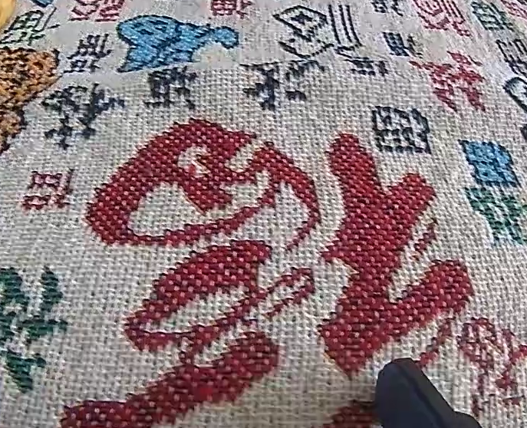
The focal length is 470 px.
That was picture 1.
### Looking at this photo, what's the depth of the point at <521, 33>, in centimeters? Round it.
I'd estimate 23 cm.

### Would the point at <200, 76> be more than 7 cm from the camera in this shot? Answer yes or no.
Yes.

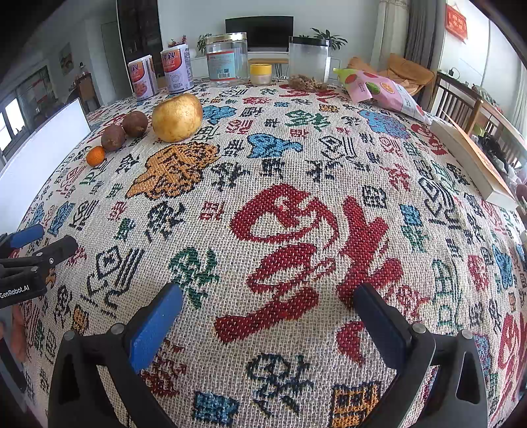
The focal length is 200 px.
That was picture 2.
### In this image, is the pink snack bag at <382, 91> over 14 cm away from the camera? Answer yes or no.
Yes.

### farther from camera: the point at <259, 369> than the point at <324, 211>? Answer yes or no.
No.

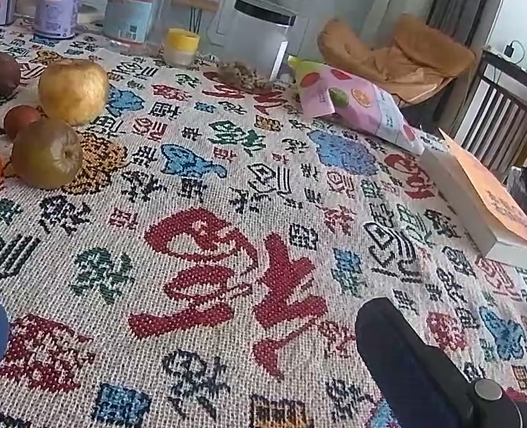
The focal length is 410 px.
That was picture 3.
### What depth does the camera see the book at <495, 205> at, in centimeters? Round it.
43 cm, roughly.

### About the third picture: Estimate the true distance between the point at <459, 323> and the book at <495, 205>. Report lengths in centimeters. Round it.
Looks like 20 cm.

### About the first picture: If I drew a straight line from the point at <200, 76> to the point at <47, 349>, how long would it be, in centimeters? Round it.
roughly 11 cm

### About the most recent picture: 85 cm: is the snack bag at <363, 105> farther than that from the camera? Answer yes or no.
No.

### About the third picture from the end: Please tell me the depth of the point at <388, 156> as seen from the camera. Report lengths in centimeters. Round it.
Looks like 17 cm.

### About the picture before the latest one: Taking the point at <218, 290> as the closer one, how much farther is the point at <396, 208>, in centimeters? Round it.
About 3 cm.

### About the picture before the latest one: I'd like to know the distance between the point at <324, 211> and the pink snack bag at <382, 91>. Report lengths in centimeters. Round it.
My estimate is 31 cm.

